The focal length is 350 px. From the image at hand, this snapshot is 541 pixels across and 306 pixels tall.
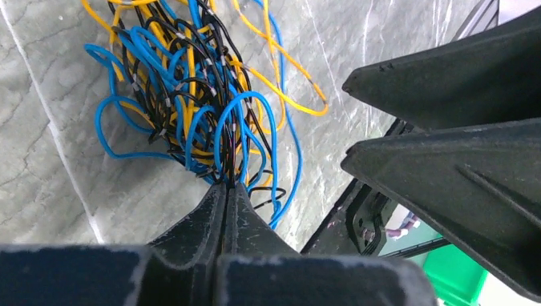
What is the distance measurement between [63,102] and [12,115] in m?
0.017

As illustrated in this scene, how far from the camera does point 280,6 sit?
18.7 centimetres

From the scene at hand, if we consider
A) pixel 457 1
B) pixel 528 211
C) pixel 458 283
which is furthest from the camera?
pixel 458 283

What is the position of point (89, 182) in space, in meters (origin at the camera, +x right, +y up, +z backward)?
(-0.073, -0.012, -0.135)

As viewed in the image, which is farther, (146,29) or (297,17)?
(297,17)

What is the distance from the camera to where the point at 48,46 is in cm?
11.1

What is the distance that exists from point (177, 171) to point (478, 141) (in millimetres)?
123

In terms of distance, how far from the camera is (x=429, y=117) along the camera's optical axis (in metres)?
0.174

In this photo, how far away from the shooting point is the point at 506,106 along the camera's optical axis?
165 millimetres

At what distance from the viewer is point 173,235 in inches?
3.36

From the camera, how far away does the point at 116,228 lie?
14.9 cm

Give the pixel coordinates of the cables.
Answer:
(186, 82)

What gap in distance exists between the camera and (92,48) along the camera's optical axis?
11.9cm

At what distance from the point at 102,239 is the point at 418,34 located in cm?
31.4

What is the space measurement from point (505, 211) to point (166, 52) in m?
0.126

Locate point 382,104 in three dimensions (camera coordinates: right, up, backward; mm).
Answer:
(55, 24, -174)

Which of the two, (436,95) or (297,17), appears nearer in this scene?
(436,95)

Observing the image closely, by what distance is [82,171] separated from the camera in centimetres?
13.1
